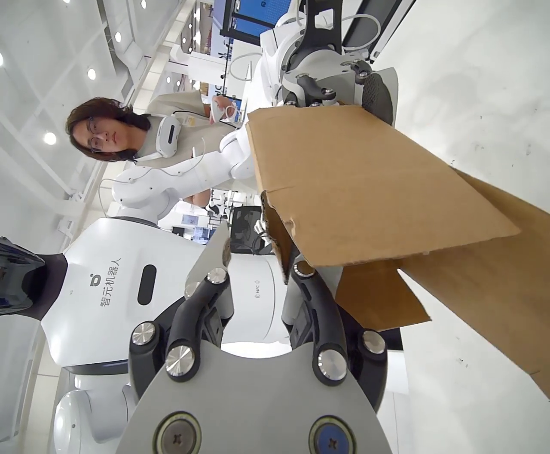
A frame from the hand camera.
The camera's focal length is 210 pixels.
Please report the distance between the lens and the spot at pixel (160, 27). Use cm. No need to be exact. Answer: It's roughly 453 cm from the lens.
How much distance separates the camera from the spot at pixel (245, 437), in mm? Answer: It's roughly 46 mm from the lens.
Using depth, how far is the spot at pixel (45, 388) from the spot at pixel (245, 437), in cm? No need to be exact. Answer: They're about 542 cm apart.
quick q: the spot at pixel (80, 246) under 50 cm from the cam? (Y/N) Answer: Y
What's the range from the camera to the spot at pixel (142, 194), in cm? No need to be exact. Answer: 48 cm from the camera.
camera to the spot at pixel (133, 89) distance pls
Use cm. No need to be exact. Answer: It's 431 cm away.
